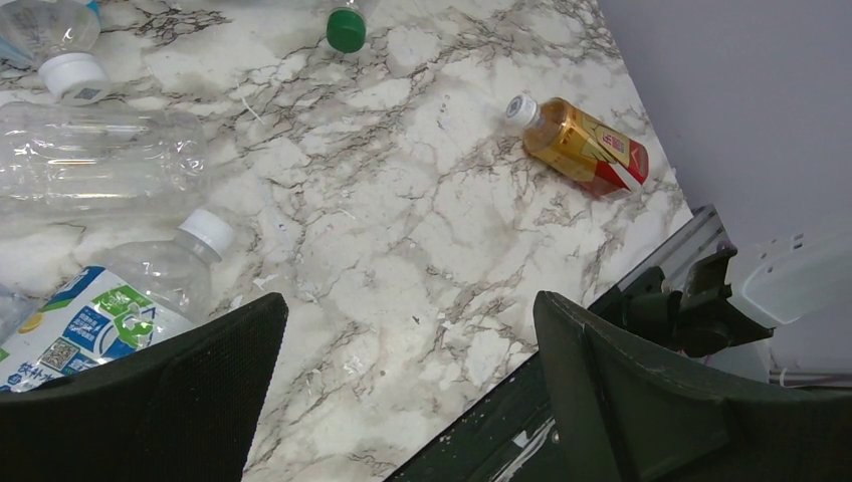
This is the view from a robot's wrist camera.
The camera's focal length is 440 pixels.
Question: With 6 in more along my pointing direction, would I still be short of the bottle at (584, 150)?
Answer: yes

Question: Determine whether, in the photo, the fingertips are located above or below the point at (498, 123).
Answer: The fingertips appear below the point at (498, 123) in the photo.

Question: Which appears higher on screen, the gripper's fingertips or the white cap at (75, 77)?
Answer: In the photo, the white cap at (75, 77) appears higher than the gripper's fingertips.

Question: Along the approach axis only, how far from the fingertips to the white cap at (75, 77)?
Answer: Looks like 5.9 in.

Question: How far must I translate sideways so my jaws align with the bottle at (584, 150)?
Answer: Should be 6.8 in to the right.

